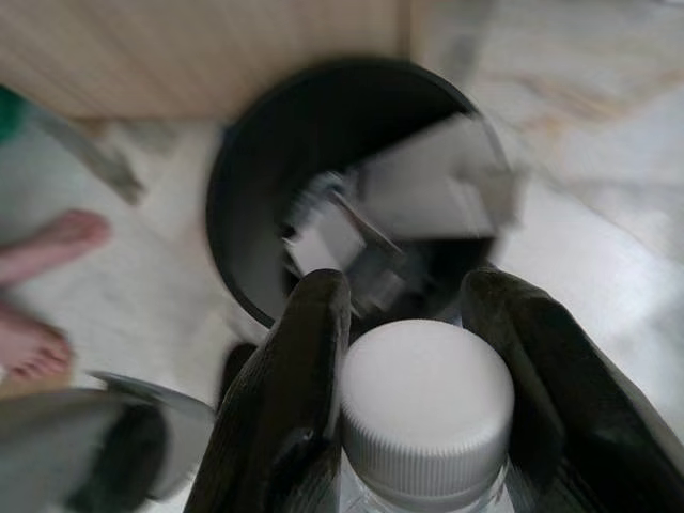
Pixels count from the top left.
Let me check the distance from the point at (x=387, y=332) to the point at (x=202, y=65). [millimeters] My estimate is 533 mm.
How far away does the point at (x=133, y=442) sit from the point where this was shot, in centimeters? It's 30.5 cm away.
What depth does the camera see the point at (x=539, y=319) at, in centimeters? That's 6.9 cm.
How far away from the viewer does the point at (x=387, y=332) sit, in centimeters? Its depth is about 7.8 cm.
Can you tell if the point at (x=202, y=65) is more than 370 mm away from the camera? Yes
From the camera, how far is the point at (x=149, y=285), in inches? Approximately 28.4 in.
